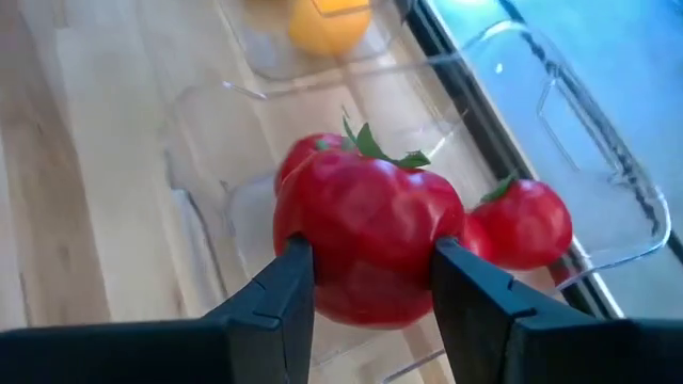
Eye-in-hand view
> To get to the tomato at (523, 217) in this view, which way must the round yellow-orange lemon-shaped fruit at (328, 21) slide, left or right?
Right
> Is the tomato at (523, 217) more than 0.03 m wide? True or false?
True
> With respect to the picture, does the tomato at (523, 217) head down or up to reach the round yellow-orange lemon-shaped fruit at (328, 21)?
Up
